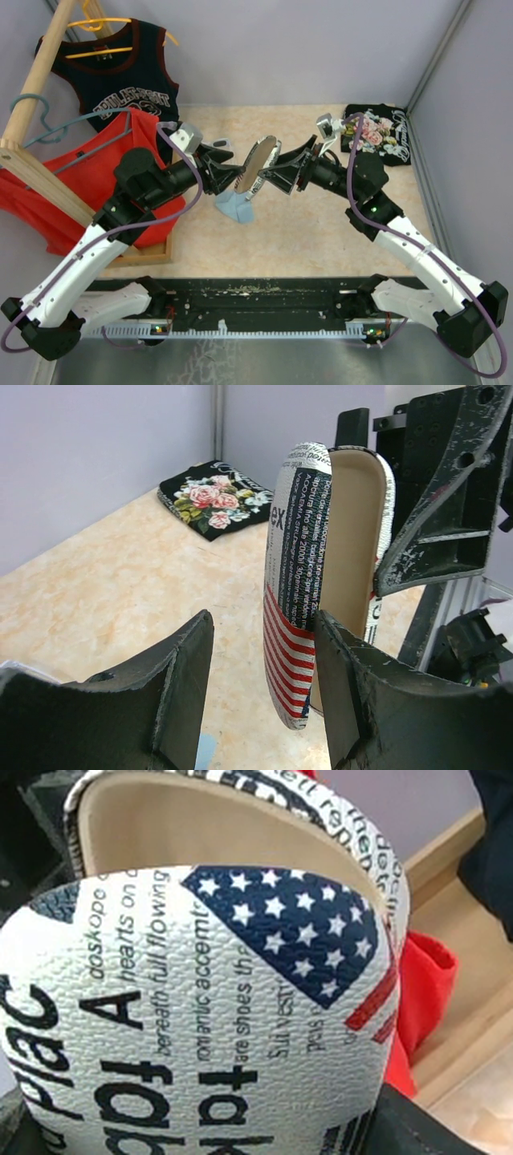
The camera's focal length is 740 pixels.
**How far into the scene is the case @ (196, 1009), counting from the camera, in meters?**
0.095 m

**How far into the scene is the spot at pixel (457, 1092), counting from the camera, in meters?**
0.600 m

**How far into the scene is the spot at pixel (113, 1079), counting from the camera, in meters?**
0.104 m

**How far into the scene is the spot at pixel (397, 1146), counting from the camera, in meters?**
0.117 m

**How far into the scene is the spot at pixel (134, 800), counting from the camera, in meters?**
0.114 m

